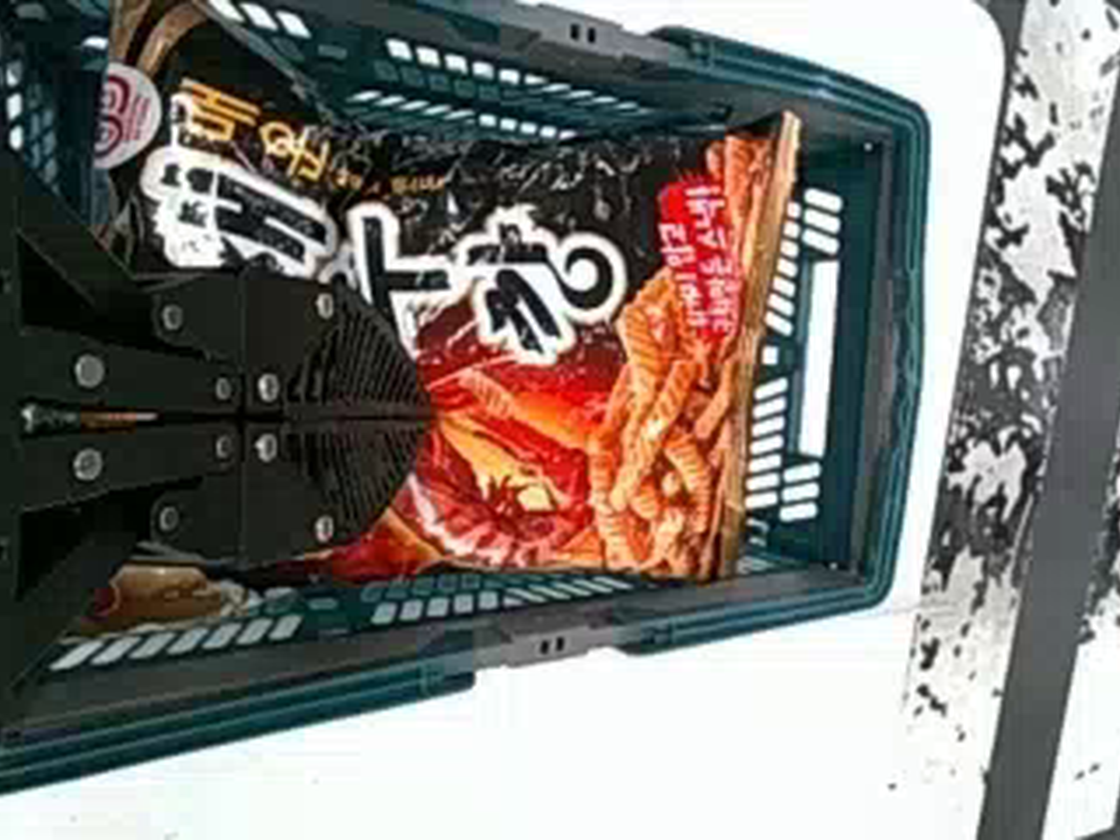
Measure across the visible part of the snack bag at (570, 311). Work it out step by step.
Physical span ≈ 15.2 cm
Opposite edges: (568, 563), (572, 144)
Apparent span = √((572 − 568)² + (563 − 144)²) = 419 px
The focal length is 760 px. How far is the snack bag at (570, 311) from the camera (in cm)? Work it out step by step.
Distance from the camera = focal length × physical span / apparent span = 760 × 15.2 / 419 = 27.6 cm
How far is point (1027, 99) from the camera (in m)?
1.766
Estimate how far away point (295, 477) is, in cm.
19.5
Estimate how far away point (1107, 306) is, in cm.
202.4
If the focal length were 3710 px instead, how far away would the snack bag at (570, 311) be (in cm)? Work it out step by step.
Distance from the camera = focal length × physical span / apparent span = 3710 × 15.2 / 419 = 134.6 cm
